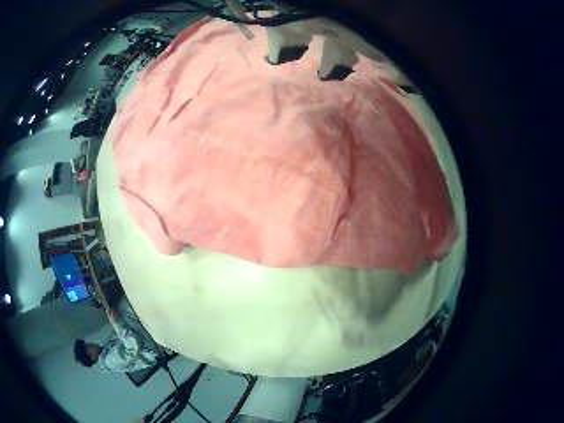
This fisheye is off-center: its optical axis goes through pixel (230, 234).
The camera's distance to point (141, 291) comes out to 25.2 centimeters.
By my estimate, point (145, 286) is 23.4 centimeters from the camera.
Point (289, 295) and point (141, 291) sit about 30.6 centimeters from each other.
